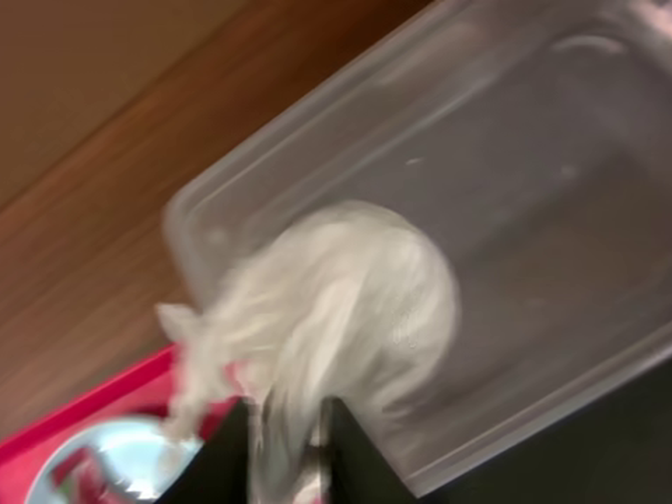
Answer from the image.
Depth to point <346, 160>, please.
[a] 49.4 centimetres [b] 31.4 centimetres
b

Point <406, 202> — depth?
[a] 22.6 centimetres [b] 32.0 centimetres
b

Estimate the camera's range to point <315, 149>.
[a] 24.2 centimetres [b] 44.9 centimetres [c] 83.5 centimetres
a

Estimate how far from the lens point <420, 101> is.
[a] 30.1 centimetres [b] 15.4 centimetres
a

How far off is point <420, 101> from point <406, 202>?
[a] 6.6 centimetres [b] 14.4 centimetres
a

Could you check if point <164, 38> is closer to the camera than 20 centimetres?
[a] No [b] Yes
a

